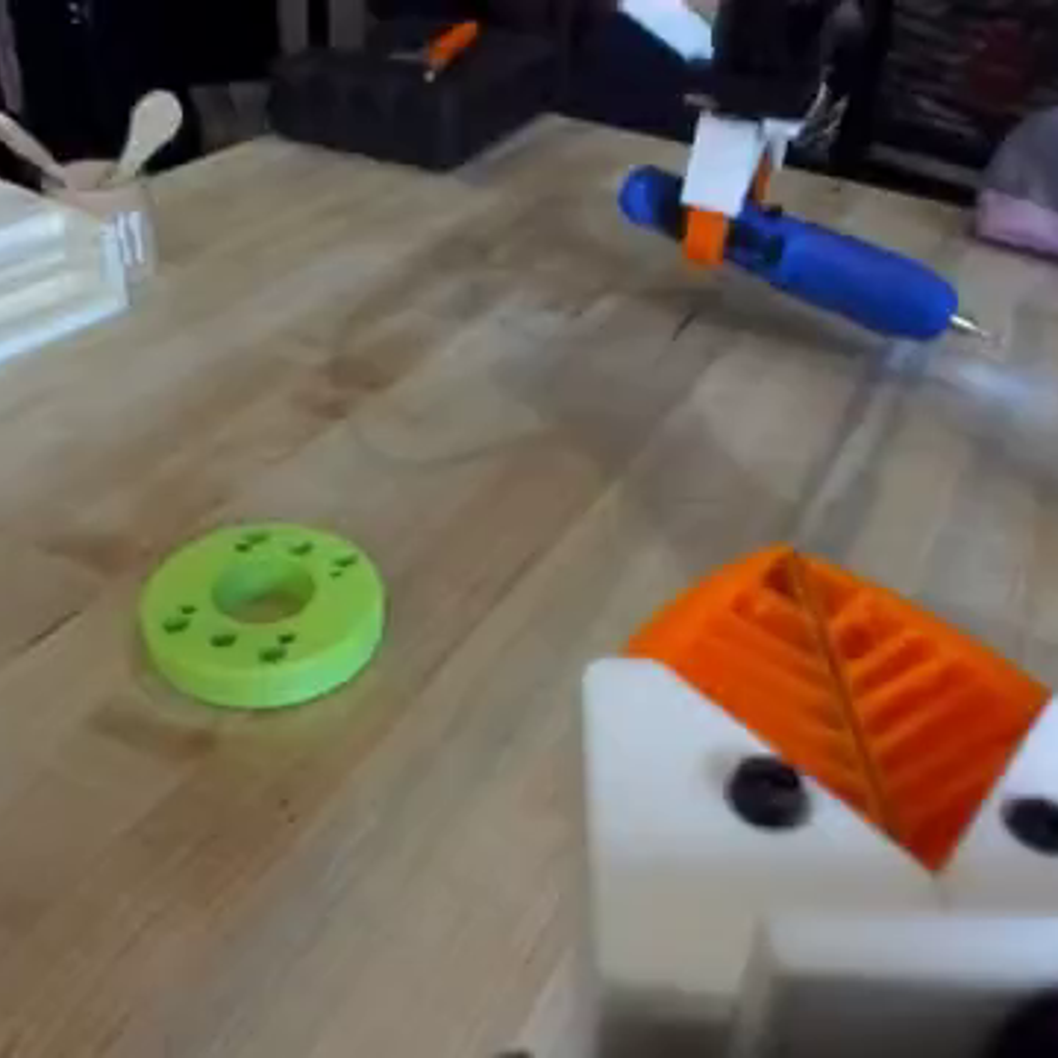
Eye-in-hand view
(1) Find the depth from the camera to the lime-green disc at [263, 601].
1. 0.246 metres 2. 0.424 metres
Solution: 2.
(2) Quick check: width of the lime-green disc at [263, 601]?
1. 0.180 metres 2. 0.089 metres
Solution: 2.
